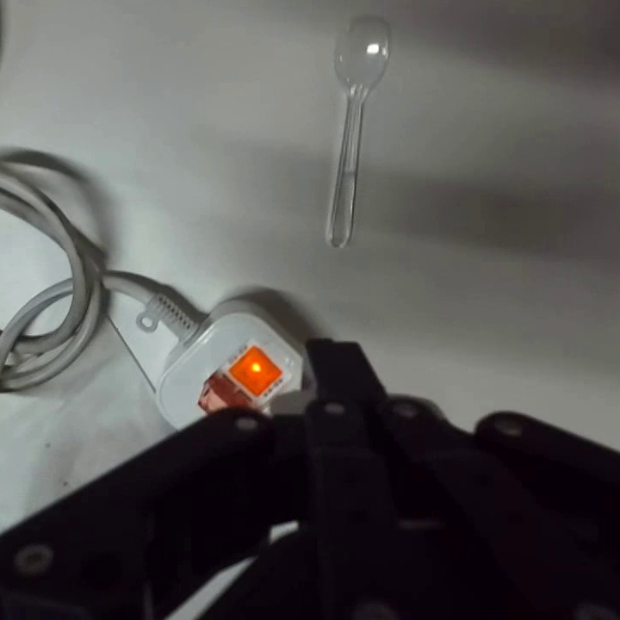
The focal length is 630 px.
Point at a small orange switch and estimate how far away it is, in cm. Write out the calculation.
Pixel: (255, 371)
Opposite edges: (240, 357), (270, 387)
Size in the image = √((270 − 240)² + (387 − 357)²) = 42 px
Actual size ≈ 2.2 cm
Distance = focal length × actual size ÷ size in the image = 630 × 2.2 ÷ 42 = 33.0 cm
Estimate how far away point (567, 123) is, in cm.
33.9
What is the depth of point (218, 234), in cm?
35.2
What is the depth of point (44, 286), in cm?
36.2
